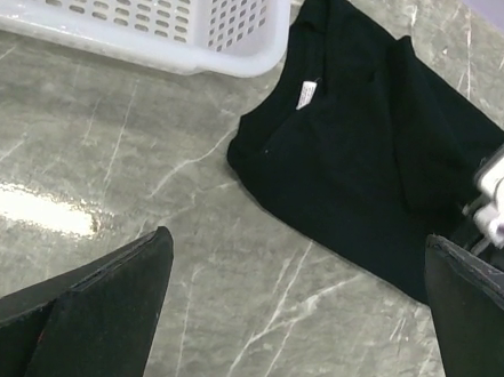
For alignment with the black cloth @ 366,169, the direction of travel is right.
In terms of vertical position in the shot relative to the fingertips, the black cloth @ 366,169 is further up.
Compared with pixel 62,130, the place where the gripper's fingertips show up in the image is lower.
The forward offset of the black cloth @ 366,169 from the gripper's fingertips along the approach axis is 0.226 m.
